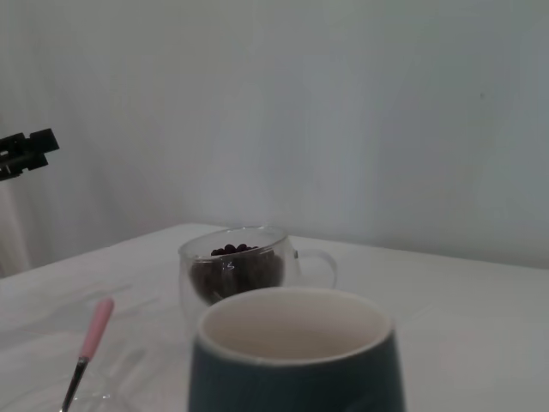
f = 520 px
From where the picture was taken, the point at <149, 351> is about 16.0 inches away.
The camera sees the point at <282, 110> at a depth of 23.3 inches.
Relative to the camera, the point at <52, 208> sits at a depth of 41.4 inches.
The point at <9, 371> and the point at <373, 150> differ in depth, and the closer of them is the point at <9, 371>.
